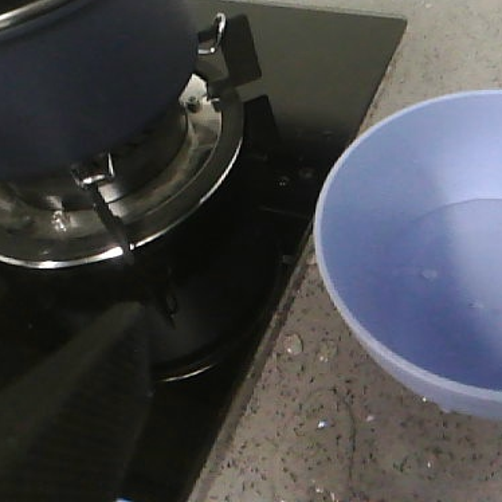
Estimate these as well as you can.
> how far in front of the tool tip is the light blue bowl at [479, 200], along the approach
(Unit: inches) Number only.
8.3
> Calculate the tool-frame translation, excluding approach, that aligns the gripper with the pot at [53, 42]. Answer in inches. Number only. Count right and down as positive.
(-4.4, -1.0)
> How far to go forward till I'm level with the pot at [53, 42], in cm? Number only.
16.4
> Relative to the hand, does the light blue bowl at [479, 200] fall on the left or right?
right
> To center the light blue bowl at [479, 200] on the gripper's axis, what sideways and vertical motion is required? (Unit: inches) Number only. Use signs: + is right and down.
(2.9, 2.5)
